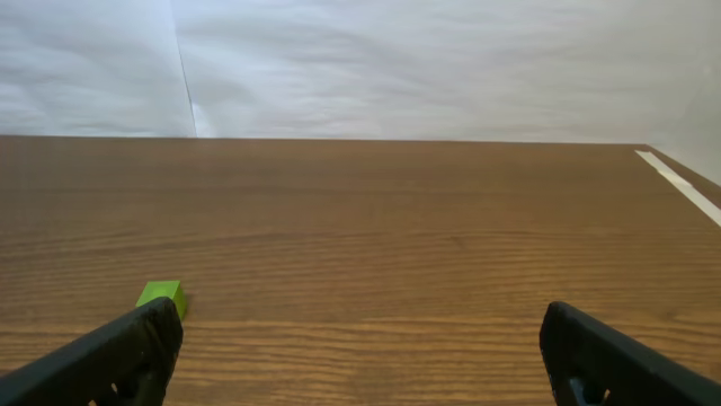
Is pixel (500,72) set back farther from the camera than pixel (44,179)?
yes
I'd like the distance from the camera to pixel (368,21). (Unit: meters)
0.547 meters
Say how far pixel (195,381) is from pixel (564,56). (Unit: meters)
0.663 meters
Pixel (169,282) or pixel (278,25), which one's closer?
pixel (169,282)
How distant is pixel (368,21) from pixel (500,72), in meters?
0.229 meters
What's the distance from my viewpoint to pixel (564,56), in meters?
0.588 meters
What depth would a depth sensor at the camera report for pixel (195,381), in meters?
0.263 meters
